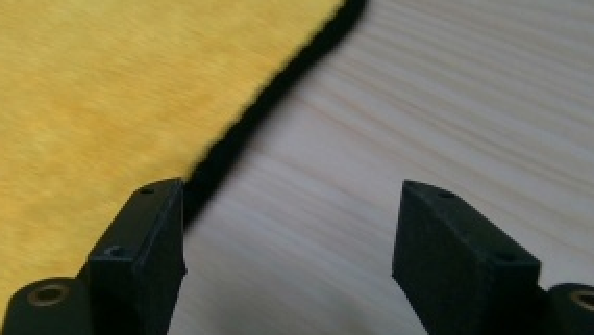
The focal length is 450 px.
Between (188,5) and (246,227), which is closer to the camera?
(246,227)

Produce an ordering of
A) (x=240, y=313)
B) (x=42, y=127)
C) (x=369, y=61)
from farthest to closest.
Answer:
(x=369, y=61) → (x=42, y=127) → (x=240, y=313)

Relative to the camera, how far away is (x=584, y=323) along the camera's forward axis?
0.06 meters

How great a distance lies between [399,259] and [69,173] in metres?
0.10

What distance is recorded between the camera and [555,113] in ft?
0.55

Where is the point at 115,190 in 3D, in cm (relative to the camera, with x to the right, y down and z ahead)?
(-5.7, 0.7, 13.7)

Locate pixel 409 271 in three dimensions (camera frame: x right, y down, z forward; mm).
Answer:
(22, 21, 95)

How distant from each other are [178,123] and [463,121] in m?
0.10

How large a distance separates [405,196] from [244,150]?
68mm

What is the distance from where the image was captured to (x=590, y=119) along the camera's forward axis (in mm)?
168

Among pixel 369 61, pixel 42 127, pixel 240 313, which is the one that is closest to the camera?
pixel 240 313

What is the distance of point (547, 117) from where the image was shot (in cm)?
16.8

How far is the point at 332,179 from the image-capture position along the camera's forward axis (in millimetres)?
147

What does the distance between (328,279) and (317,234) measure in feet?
0.05

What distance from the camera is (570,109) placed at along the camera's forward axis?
171 mm

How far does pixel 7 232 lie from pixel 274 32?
4.71 inches

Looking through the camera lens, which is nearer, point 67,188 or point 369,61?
point 67,188

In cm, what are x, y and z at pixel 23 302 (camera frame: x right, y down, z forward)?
(-3.9, 1.9, 6.0)

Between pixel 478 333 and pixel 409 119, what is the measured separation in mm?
100

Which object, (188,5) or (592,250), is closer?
(592,250)

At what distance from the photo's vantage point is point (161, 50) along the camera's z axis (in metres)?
0.17

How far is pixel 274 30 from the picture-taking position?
0.18m

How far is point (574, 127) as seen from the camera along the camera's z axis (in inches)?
6.53
